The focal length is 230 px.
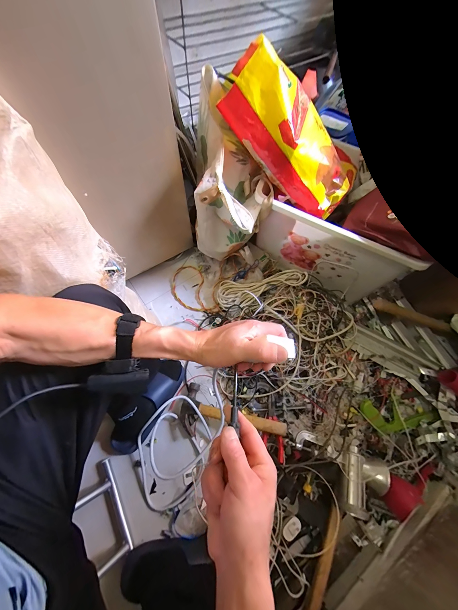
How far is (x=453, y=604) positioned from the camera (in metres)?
0.37

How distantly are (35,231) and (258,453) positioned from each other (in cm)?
39.4

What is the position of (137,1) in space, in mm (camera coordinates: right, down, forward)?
(-138, -459, 342)

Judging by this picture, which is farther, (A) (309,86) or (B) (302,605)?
(A) (309,86)

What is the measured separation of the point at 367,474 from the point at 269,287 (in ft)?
1.95

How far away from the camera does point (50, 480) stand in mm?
322

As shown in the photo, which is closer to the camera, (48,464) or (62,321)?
(62,321)

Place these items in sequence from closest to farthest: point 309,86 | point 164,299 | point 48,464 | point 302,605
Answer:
point 48,464 → point 302,605 → point 164,299 → point 309,86

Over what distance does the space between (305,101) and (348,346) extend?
71.5cm

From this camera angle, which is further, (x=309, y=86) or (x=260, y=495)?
(x=309, y=86)

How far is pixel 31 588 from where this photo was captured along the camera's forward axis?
0.25m

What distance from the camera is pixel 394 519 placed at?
1.892ft

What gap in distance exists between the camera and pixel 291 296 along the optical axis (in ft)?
2.49

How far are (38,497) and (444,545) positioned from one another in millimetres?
755

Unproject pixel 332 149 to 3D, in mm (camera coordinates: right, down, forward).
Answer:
(281, -424, 619)

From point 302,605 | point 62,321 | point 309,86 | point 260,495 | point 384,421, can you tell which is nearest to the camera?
point 260,495

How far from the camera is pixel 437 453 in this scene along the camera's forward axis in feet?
2.06

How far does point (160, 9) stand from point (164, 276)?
945 millimetres

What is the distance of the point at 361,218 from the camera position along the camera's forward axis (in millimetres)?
634

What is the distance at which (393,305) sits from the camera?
805mm

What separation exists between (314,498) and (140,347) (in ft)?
2.16

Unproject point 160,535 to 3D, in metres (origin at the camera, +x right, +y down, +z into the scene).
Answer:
(-0.174, 0.586, 0.575)

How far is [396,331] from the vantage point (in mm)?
763
